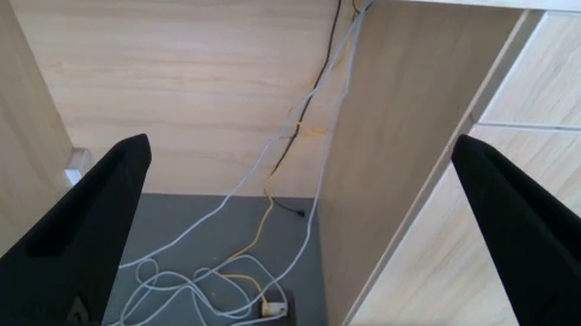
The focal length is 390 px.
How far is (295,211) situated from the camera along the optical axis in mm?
1281

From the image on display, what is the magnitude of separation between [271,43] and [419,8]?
1.286ft

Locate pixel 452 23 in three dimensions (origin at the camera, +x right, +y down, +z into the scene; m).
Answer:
(0.190, -0.164, 0.482)

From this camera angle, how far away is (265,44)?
90.3cm

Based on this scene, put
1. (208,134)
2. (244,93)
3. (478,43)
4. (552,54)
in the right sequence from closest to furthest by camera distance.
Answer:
(552,54) → (478,43) → (244,93) → (208,134)

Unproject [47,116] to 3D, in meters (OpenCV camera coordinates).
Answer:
(-0.595, -0.114, 0.974)

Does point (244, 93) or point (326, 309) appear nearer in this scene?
point (244, 93)

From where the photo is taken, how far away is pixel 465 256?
641 mm

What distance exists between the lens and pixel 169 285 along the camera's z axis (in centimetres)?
111.3

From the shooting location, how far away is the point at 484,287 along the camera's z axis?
72.7 centimetres

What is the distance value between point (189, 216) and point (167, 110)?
36.5cm

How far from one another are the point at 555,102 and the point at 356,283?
541mm

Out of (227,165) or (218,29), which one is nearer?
(218,29)

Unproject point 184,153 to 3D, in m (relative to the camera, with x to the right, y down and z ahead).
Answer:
(-0.303, -0.026, 1.159)

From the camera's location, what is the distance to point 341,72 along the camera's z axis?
0.94 meters

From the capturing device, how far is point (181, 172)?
122.0cm

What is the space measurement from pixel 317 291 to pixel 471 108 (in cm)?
82.3

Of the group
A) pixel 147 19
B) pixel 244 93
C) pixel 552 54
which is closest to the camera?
pixel 552 54

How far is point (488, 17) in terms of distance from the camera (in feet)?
1.33

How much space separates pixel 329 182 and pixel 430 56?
2.030ft

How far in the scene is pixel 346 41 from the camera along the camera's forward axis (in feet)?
2.83

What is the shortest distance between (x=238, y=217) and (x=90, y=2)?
707 mm

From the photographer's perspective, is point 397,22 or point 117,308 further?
point 117,308
